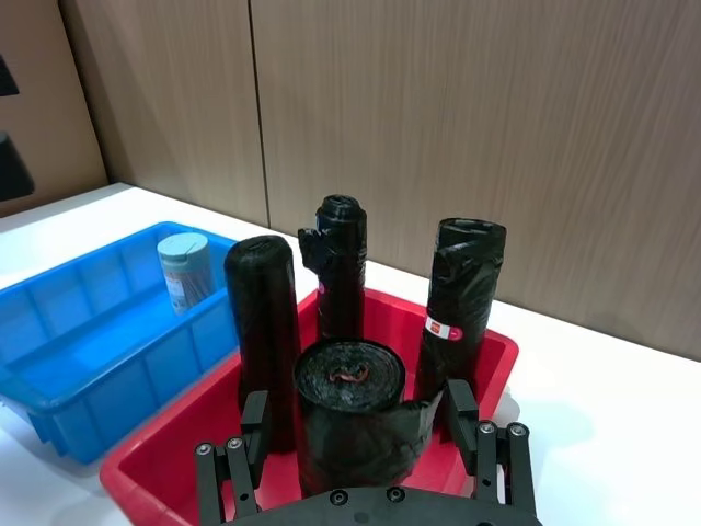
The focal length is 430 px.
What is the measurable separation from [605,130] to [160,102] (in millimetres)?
616

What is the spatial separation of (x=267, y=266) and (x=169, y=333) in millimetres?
142

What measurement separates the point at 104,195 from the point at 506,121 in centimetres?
69.2

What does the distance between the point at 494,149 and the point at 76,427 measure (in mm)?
432

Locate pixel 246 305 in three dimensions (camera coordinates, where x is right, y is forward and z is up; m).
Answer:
(-0.060, 0.257, -0.025)

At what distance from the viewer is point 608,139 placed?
1.252 ft

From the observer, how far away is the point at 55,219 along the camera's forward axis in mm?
684

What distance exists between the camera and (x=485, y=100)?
423mm

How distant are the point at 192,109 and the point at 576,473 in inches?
25.56

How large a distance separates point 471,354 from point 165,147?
622 millimetres

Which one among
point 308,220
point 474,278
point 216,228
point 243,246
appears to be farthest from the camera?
point 216,228

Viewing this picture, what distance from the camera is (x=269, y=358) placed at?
277 mm

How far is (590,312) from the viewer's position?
18.01 inches

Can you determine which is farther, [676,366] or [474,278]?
[676,366]

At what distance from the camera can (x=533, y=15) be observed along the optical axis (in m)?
0.37

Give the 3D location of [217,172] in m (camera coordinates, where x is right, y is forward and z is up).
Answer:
(-0.206, 0.678, 0.143)

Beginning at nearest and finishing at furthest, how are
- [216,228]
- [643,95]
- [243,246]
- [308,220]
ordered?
[243,246], [643,95], [308,220], [216,228]

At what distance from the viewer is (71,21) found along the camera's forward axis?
694 millimetres

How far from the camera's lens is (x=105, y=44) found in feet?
2.23

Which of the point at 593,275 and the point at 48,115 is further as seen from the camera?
the point at 48,115

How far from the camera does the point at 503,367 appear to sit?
308mm

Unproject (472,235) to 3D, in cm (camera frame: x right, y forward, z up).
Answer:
(8.0, 27.8, 1.8)

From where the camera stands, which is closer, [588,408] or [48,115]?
[588,408]
